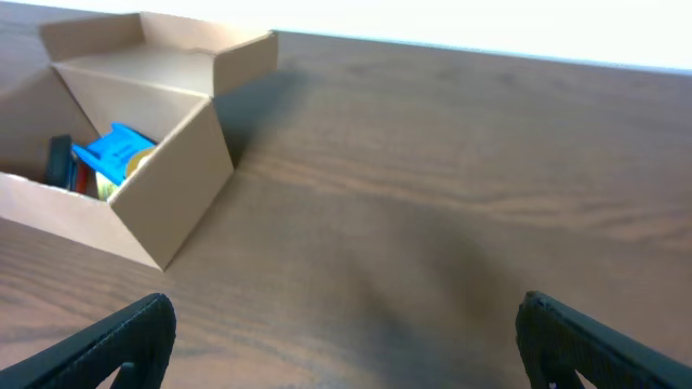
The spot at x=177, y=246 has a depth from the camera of 330 mm.
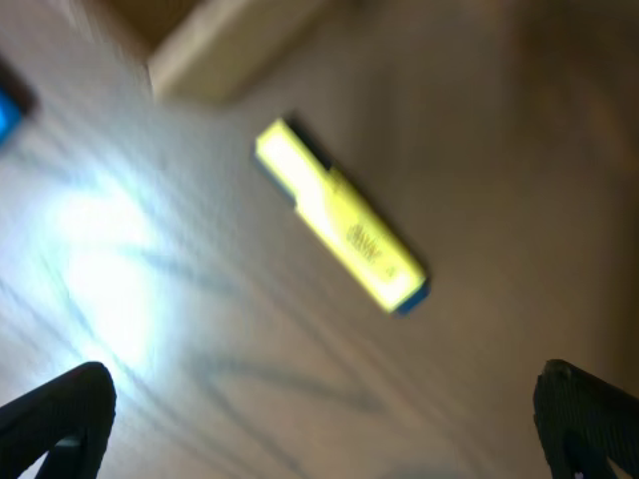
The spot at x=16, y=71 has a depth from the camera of 194 mm.
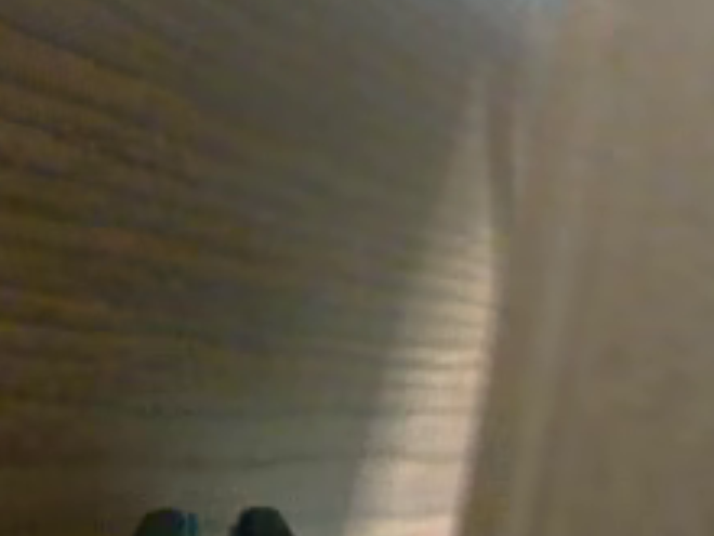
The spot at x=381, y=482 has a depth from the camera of 309 mm.
